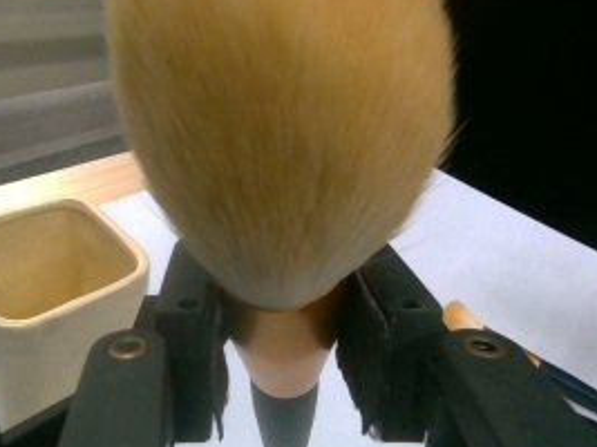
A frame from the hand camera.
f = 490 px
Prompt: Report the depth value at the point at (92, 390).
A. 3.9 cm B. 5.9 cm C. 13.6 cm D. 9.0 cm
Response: B.

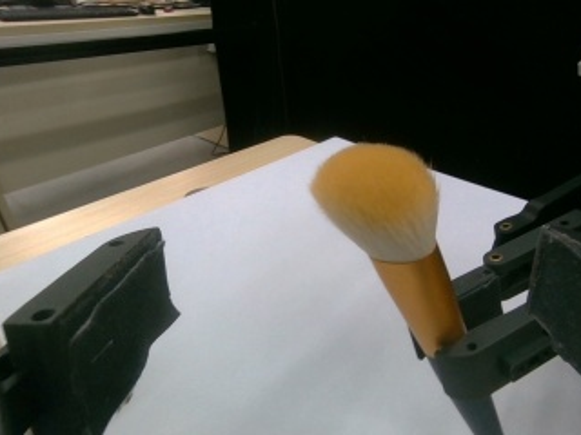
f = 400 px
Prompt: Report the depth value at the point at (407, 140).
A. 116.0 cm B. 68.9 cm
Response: A.

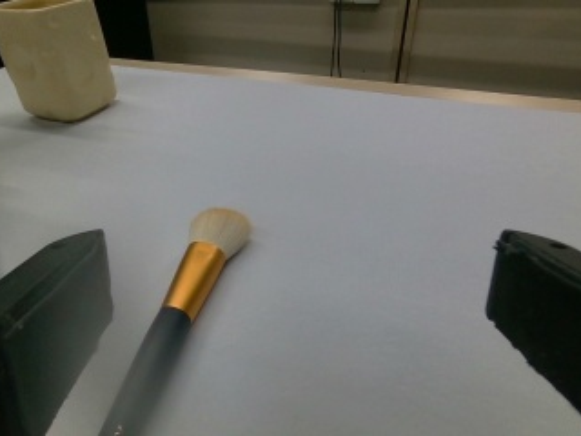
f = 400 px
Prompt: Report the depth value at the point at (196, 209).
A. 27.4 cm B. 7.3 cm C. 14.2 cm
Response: A.

